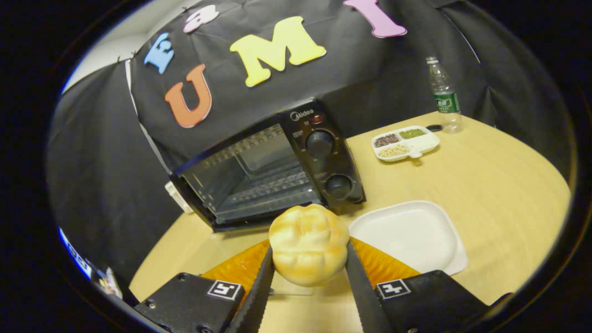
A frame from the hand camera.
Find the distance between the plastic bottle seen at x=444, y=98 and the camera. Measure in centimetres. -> 29.0
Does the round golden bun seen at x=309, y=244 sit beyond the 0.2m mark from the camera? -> no
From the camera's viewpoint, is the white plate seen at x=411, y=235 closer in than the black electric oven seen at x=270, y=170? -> yes
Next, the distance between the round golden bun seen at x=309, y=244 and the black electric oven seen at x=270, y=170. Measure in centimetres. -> 38.6
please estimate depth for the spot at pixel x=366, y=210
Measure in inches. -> 10.8
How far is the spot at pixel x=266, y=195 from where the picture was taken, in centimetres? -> 36.3
